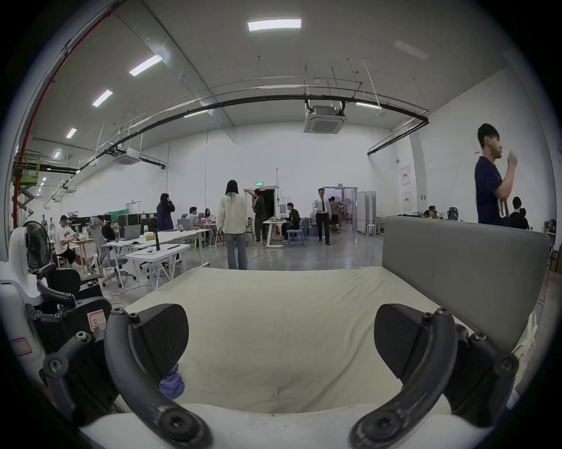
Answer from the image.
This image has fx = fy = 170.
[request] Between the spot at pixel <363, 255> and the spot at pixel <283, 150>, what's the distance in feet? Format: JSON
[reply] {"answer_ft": 18.6}
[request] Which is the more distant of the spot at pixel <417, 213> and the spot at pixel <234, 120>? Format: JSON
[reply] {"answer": "spot at pixel <234, 120>"}
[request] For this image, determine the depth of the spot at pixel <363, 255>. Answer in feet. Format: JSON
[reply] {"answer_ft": 11.9}
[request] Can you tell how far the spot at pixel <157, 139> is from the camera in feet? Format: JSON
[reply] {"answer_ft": 21.6}
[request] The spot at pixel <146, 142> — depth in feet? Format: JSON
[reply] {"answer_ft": 21.0}
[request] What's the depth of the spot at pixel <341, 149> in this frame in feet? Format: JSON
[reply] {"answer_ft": 22.8}
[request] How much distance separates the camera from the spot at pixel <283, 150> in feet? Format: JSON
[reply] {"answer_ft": 23.1}
